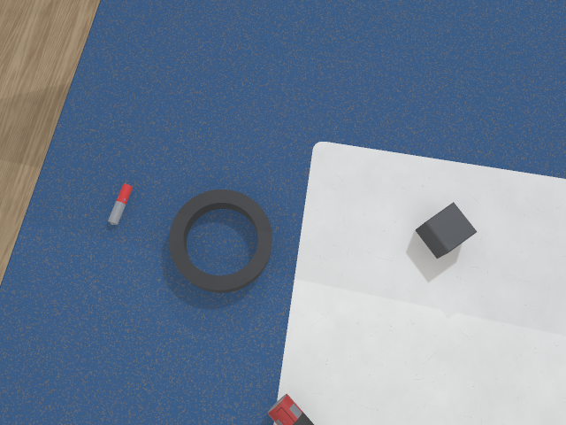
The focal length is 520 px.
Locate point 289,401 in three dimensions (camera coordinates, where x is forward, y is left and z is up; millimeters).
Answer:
(489, -6, -179)

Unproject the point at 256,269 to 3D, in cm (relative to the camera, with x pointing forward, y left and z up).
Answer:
(51.8, 2.6, -5.7)

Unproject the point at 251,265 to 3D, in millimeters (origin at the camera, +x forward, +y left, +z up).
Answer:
(519, 32, -53)

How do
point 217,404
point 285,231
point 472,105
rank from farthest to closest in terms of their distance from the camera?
point 472,105 → point 285,231 → point 217,404

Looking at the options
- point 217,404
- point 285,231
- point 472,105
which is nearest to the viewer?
point 217,404

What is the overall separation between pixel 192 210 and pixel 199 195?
0.018 m

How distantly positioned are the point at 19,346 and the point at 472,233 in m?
0.468

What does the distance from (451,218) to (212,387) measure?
0.963 feet

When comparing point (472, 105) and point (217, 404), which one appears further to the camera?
point (472, 105)

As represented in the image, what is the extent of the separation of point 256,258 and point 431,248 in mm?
186

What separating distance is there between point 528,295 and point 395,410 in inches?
7.37

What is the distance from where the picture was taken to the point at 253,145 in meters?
0.578

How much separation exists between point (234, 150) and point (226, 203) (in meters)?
0.073

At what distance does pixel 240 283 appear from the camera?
514 millimetres

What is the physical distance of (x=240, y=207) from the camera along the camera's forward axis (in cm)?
53.5

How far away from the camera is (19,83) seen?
1.518 meters

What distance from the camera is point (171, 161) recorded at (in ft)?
1.867

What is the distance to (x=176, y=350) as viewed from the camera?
0.518m

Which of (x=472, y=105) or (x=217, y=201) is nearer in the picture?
(x=217, y=201)

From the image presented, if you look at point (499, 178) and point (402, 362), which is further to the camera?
point (499, 178)

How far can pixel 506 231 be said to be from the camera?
1.852 ft

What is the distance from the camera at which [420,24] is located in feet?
2.063

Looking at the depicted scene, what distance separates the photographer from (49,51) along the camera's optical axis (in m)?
1.549
